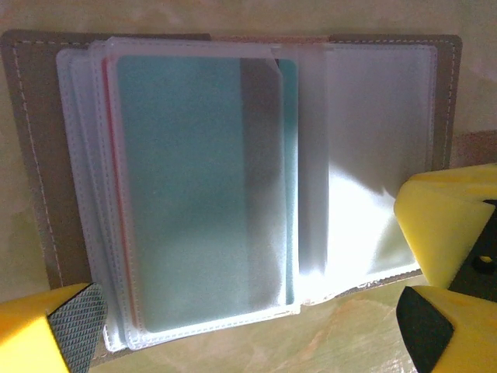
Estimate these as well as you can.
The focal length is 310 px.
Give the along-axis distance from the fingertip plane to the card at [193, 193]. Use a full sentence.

In the gripper's forward direction, the gap from the tips to the card at [193, 193] measures 0.5 in.

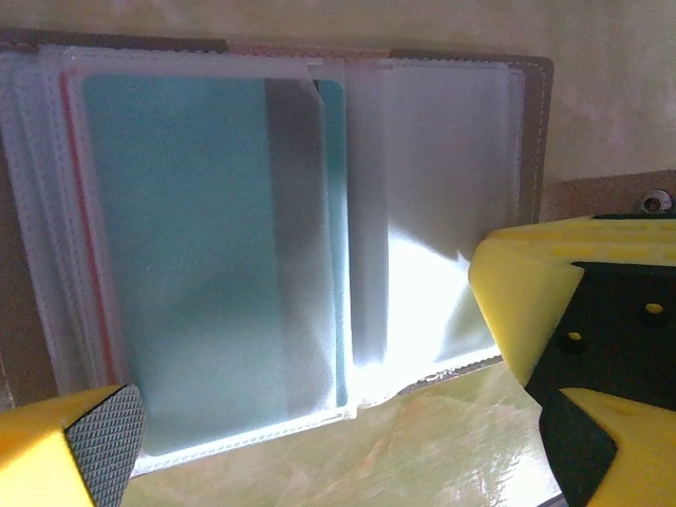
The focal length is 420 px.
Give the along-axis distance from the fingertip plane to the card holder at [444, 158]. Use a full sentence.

In the gripper's forward direction, the gap from the tips to the card holder at [444, 158] measures 2.0 in.

